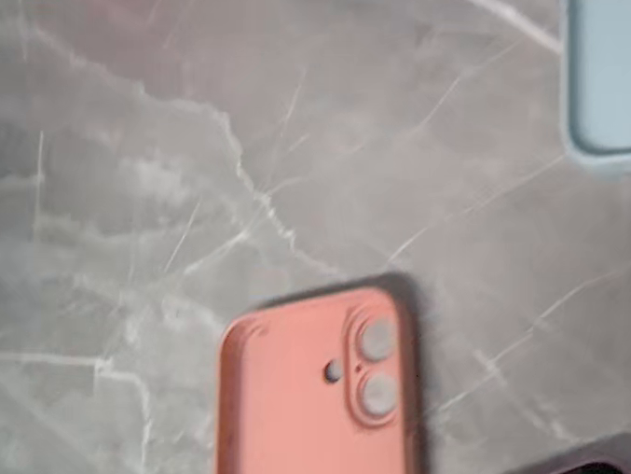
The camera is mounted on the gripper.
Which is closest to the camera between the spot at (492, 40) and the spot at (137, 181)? The spot at (492, 40)
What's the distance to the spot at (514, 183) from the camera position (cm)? Approx. 21.3 cm
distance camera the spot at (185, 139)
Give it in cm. Approx. 30.6 cm
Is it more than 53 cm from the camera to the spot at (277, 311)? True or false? False
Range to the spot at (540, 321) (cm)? Approx. 19.3 cm
